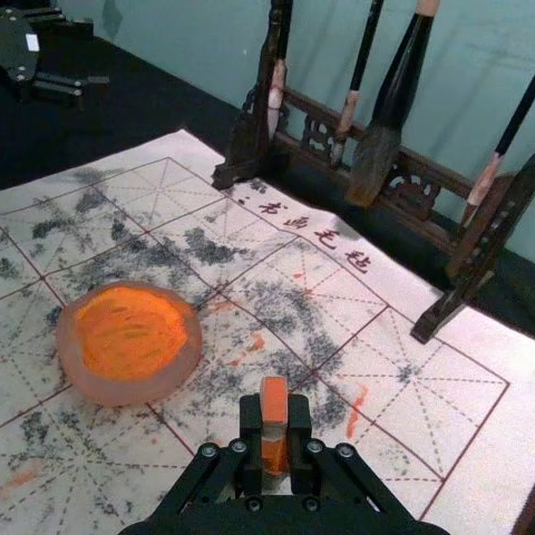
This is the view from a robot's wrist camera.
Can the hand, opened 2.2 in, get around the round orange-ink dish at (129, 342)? no
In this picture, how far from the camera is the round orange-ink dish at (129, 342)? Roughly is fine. about 29 cm
